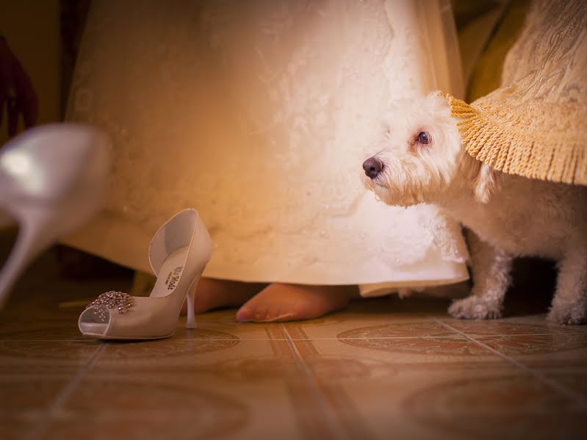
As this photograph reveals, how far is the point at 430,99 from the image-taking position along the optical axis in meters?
1.14

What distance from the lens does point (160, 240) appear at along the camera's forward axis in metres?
1.22

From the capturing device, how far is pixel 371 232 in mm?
1279

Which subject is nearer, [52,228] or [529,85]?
[52,228]

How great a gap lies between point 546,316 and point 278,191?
643 millimetres

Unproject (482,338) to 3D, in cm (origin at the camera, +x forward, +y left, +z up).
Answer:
(108, -34, -22)

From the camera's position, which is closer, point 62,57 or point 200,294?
point 200,294

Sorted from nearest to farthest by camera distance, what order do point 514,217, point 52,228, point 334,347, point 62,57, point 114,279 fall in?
point 52,228, point 334,347, point 514,217, point 114,279, point 62,57

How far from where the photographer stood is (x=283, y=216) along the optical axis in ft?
4.38

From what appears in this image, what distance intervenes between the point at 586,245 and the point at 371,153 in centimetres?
48

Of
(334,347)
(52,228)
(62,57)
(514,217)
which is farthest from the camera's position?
(62,57)

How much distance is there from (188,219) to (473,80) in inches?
31.4

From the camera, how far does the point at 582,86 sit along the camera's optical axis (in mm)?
982

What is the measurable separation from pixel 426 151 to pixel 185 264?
50 centimetres

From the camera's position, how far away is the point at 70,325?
1.21m

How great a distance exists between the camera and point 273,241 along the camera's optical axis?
134 cm

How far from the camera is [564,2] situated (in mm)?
1191

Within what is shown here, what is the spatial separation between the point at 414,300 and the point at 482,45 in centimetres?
67

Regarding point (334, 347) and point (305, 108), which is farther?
point (305, 108)

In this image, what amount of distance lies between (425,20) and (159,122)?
25.2 inches

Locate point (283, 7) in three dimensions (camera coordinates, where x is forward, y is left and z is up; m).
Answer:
(1.32, 0.02, 0.47)

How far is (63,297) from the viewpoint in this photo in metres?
1.65

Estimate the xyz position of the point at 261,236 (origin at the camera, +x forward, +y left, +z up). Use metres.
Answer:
(1.35, 0.07, -0.04)
